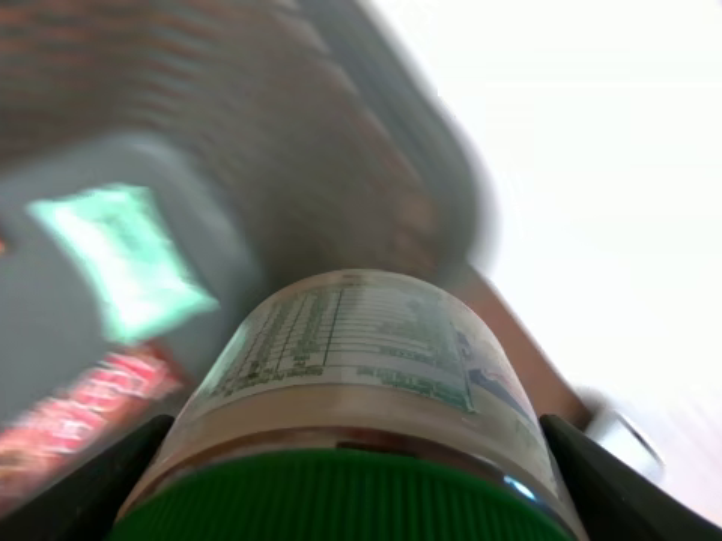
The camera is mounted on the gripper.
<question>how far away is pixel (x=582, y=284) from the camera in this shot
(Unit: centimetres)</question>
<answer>59.2 centimetres</answer>
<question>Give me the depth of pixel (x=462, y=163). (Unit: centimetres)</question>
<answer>29.8 centimetres</answer>
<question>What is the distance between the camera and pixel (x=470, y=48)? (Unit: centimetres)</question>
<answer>53.1 centimetres</answer>
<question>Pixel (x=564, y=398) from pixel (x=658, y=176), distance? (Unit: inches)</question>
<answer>13.4 inches</answer>
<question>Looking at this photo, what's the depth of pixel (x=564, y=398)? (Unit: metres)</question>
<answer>0.688 metres</answer>
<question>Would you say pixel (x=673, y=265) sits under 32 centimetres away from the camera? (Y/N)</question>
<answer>N</answer>
